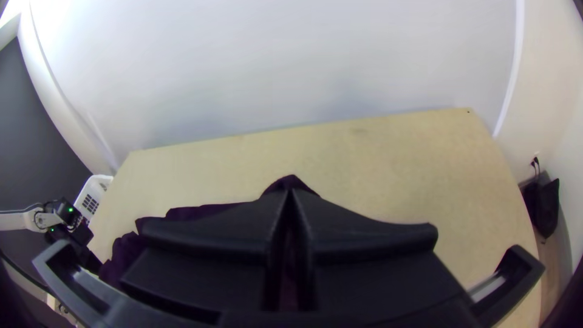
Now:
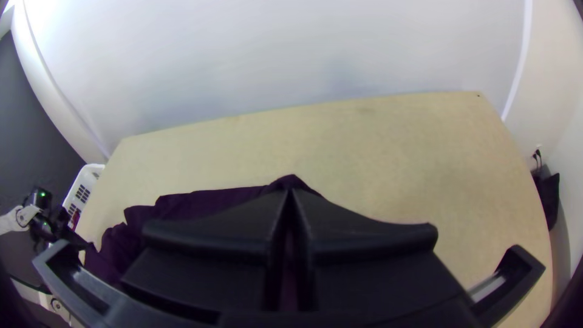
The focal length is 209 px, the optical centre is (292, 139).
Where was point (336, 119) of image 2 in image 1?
[331, 139]
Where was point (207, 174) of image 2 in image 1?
[213, 188]
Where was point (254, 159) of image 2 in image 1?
[257, 176]
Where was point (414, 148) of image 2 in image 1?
[402, 165]
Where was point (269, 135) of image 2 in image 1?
[270, 153]
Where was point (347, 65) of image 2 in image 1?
[343, 87]
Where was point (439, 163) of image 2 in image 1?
[426, 178]
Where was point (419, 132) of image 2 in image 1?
[408, 150]
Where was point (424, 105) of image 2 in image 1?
[414, 124]
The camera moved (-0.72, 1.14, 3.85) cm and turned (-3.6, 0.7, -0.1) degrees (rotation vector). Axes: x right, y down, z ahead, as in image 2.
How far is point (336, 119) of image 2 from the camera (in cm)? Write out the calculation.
Match in image 1: (331, 139)
Lens distortion: small
Corrected for the turn = (331, 139) rotated by (3.6, -0.7, 0.1) degrees = (328, 126)
Disparity in x = 328 - 336 = -8 px, too small to triangulate
Estimated depth ≈ 39.7 cm
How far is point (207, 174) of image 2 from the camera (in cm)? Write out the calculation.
Match in image 1: (213, 188)
Lens distortion: too large to triangulate
Estimated depth ≈ 38.9 cm
